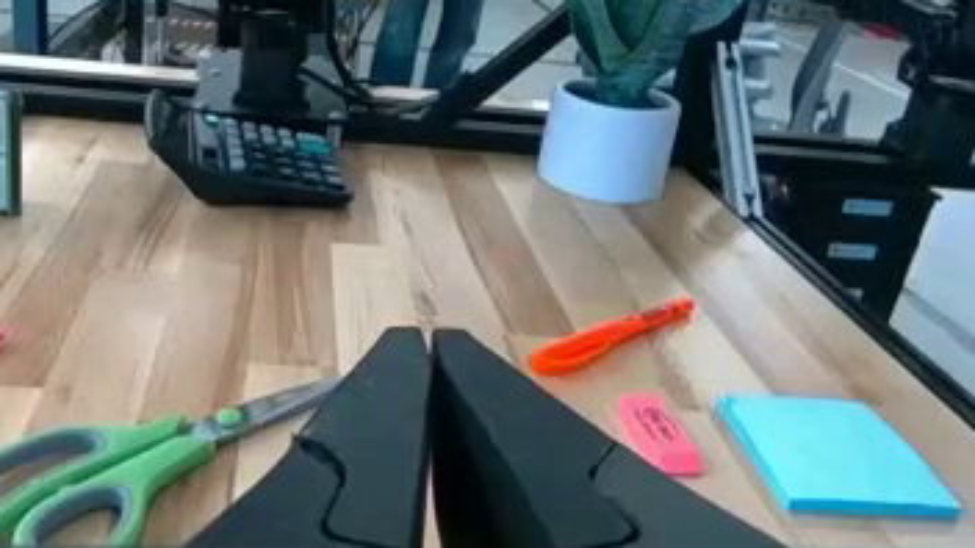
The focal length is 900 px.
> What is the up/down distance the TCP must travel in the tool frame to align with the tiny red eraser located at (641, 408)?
Looks like 177 mm down.
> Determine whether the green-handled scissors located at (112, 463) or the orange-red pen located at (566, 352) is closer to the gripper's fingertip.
It's the green-handled scissors.
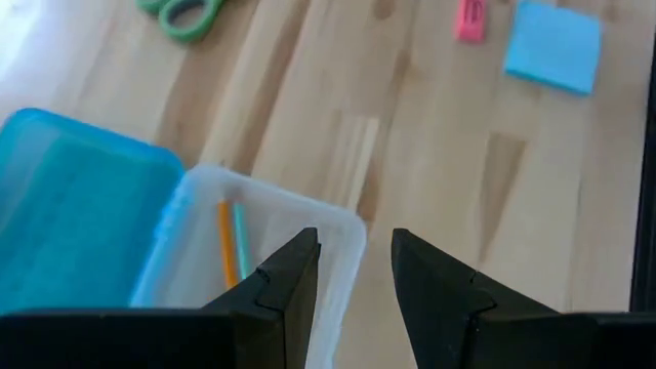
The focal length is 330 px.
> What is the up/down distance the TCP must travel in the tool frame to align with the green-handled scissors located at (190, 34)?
Looks like 83 mm up.
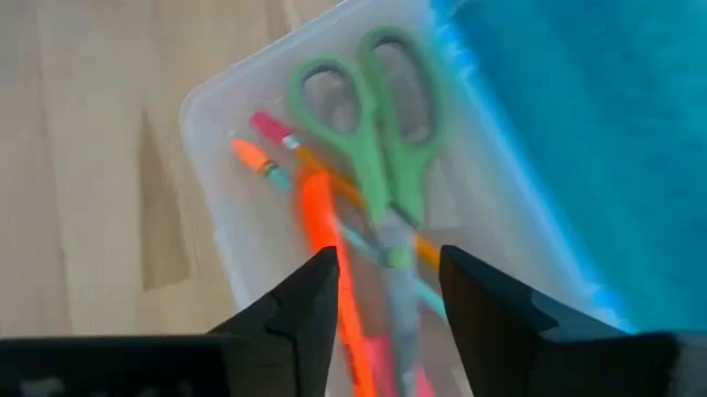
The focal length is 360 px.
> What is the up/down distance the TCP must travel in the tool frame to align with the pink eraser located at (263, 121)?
Looks like 26 mm up.
